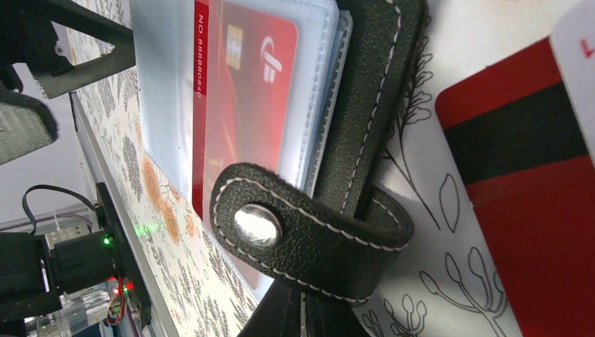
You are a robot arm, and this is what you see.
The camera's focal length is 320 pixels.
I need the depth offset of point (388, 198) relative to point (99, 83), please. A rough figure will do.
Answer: -26 cm.
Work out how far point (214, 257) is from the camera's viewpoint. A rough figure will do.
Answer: 17 cm.
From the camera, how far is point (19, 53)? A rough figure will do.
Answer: 18 cm.
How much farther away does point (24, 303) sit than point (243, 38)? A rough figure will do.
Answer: 23 cm.
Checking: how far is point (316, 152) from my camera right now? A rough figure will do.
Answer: 7 cm.
